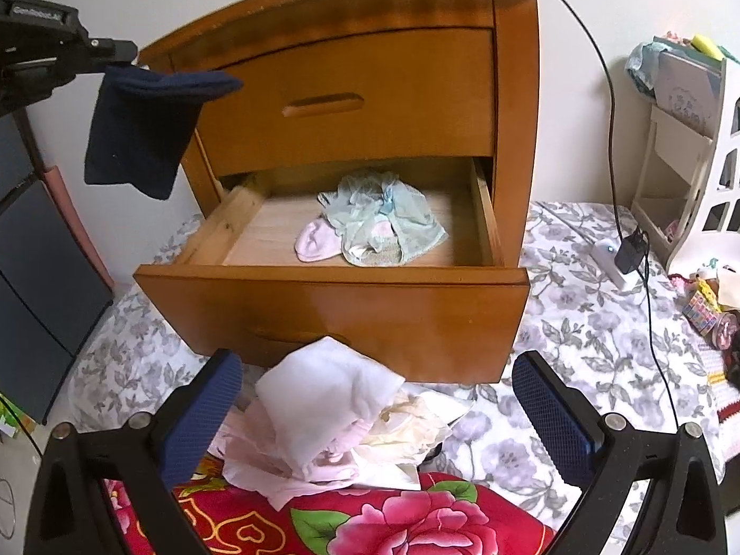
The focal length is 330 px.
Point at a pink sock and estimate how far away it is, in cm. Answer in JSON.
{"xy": [318, 243], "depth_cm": 41.1}
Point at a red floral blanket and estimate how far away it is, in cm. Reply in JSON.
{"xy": [369, 529], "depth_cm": 18.0}
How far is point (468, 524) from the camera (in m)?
0.182
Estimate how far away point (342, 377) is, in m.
0.245
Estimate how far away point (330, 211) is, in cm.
44.3
